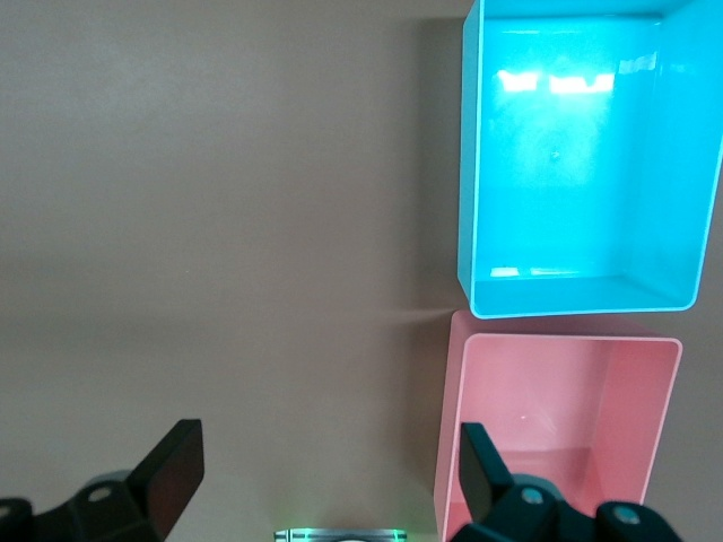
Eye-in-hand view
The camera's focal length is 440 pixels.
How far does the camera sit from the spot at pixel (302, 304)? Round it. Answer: Its depth is about 54 centimeters.
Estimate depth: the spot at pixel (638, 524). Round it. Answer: The depth is 9 centimeters.
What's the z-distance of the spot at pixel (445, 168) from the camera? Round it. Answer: Close to 50 centimeters.
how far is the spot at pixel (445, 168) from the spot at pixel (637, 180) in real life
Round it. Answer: Somewhere around 23 centimeters.
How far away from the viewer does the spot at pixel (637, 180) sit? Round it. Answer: About 51 centimeters from the camera.
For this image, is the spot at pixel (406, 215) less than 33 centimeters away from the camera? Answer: No.
